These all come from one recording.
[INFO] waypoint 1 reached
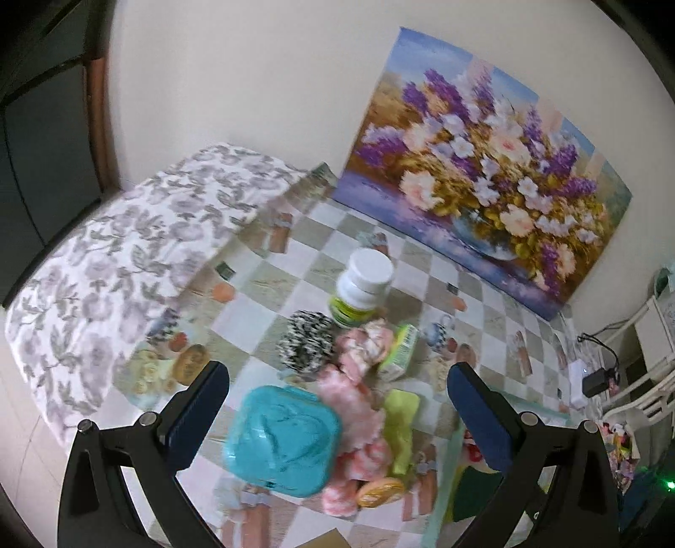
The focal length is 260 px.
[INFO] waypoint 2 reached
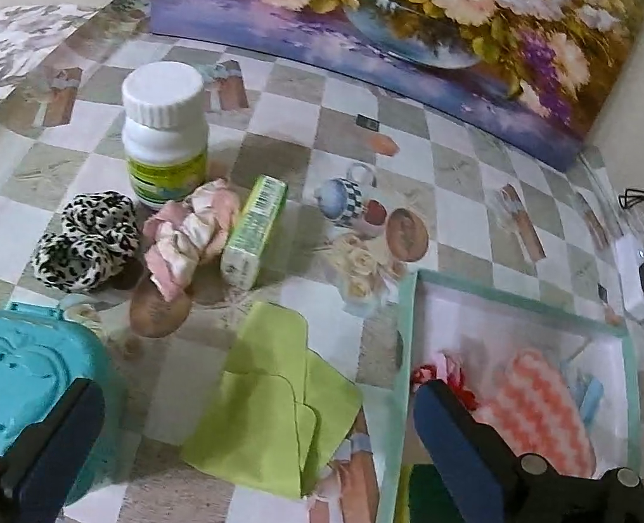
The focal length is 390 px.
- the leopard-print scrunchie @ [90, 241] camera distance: 0.20 m
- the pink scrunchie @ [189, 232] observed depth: 0.23 m
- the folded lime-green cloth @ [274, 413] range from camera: 0.22 m
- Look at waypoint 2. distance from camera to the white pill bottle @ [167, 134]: 0.21 m
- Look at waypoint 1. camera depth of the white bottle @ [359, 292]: 0.28 m
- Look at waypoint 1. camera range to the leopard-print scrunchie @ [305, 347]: 0.26 m
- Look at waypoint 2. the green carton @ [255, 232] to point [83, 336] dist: 0.12 m
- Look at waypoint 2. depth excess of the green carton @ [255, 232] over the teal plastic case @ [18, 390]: 0.12 m
